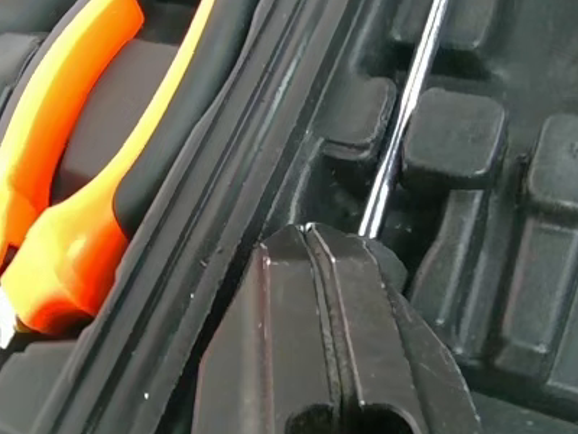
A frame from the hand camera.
Can you estimate how far pixel (177,311) is from pixel (383,129)?
1) 5.3 cm 2) 9.9 cm
1)
I want to know how far pixel (539,295) is from the camera.
1) 17.5 cm 2) 9.6 cm
2)
Can you tell how far pixel (85,86) is from the camera?
1) 79.3 cm 2) 13.0 cm 3) 23.8 cm 4) 43.4 cm
2)
Looking at this photo, what's the depth of pixel (269,279)?
1) 7.6 cm 2) 3.8 cm 3) 15.1 cm 4) 1.9 cm
1)
Is pixel (448,41) located more distant from the camera compared to pixel (177,311)?
1) Yes 2) No
1)
